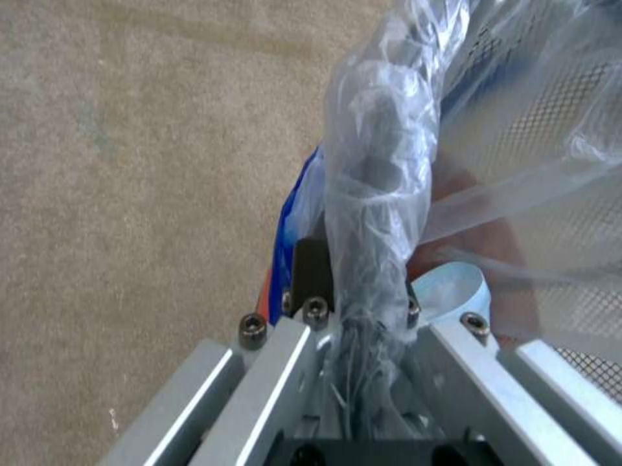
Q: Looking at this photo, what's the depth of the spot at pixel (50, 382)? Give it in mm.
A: About 349mm.
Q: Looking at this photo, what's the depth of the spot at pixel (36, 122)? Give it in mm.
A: About 445mm.
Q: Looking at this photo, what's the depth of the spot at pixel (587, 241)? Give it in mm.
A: About 189mm.
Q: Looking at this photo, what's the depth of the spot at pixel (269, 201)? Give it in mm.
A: About 536mm.
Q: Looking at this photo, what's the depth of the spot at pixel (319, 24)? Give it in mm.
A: About 780mm.
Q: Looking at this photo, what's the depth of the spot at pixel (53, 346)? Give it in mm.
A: About 361mm.
